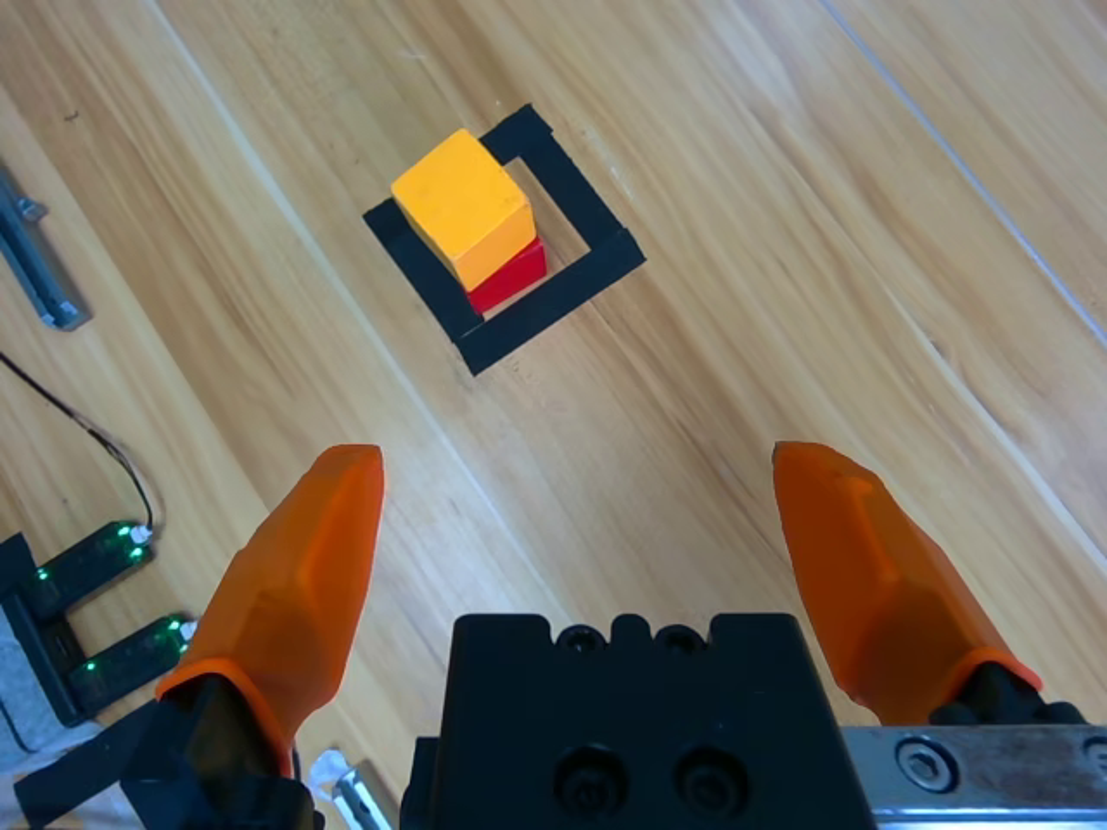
the yellow cube located at (459,197) breadth: 5 cm.
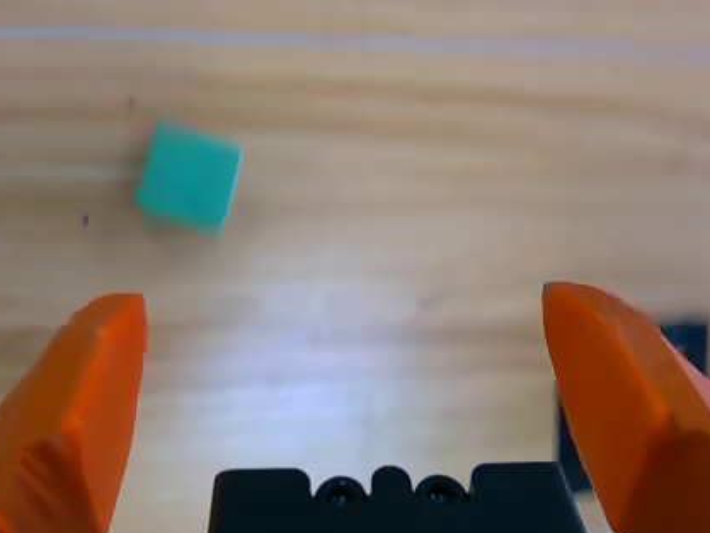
the teal-green cube breadth: 4 cm.
